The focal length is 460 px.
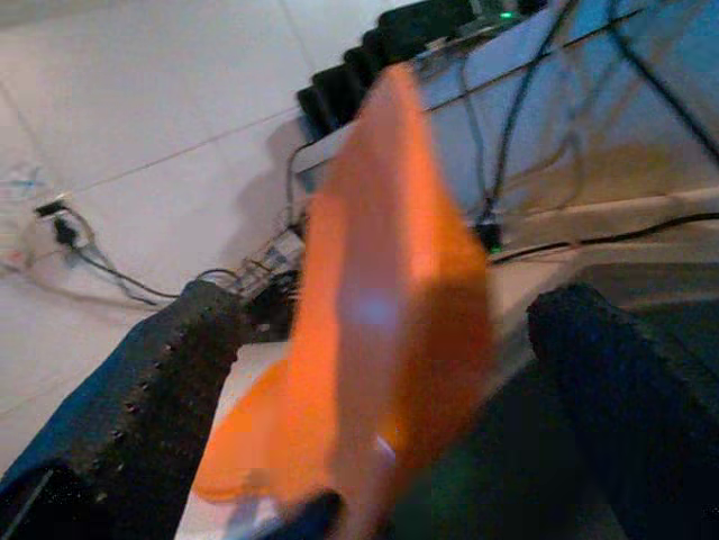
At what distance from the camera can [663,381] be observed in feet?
0.21

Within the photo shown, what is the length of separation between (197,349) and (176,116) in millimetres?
890

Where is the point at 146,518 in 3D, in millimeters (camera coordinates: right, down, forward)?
(-31, 36, 63)

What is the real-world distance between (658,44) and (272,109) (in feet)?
2.43

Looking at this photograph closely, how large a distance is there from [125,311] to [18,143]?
32.8 centimetres

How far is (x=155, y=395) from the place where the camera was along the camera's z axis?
66mm

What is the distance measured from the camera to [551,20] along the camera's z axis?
15.28 inches

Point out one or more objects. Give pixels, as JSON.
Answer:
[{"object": "raised plate", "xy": [388, 293]}]

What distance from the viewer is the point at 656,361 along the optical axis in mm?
67

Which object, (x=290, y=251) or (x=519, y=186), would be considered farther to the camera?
(x=290, y=251)

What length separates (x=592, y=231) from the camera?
0.48 meters

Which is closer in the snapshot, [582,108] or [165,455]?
[165,455]

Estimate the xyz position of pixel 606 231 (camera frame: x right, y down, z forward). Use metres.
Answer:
(0.261, -0.035, 0.474)

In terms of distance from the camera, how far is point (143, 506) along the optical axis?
0.204ft

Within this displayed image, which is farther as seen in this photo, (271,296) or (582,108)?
(271,296)

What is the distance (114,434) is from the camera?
5.7 cm

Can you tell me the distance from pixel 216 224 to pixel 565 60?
68.1 centimetres

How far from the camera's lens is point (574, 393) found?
86mm
